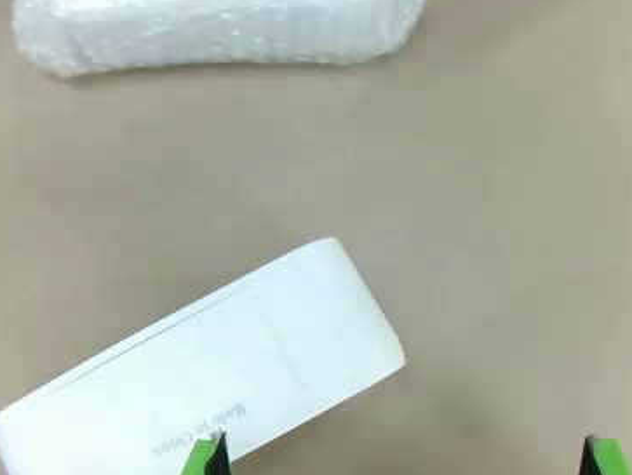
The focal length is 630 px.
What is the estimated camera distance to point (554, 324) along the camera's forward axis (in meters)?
0.254

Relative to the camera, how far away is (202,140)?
27.0 centimetres

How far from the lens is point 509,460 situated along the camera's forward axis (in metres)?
0.241

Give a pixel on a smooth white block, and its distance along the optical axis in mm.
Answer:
(199, 397), 176 mm

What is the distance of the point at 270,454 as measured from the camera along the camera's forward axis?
0.791ft

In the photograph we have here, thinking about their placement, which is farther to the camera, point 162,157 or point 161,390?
point 162,157

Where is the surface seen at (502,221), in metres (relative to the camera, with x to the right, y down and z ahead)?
(0.080, -0.007, 0.264)

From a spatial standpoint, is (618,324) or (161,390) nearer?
(161,390)

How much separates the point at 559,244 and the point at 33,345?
231mm

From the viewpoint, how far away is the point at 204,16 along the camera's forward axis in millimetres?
236

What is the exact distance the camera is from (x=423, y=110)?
275 millimetres

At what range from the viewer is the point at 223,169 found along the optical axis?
26.7cm

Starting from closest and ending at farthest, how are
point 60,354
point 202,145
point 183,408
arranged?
point 183,408
point 60,354
point 202,145

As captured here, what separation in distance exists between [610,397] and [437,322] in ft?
0.278

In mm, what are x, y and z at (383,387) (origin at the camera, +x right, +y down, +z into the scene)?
(27, 60, 247)

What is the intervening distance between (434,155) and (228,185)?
0.292ft

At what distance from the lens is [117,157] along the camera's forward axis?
10.55 inches

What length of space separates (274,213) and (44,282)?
10.4cm
